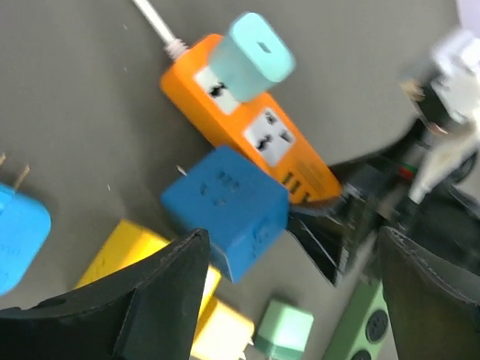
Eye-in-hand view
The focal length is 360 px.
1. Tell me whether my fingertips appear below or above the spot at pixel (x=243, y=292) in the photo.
above
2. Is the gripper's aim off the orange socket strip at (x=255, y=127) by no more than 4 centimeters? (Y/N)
N
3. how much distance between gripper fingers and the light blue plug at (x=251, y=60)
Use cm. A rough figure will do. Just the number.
12
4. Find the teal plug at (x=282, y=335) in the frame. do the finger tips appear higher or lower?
higher
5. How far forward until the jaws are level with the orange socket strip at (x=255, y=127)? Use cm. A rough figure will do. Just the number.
12
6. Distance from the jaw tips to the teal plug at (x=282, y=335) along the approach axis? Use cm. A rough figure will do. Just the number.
2
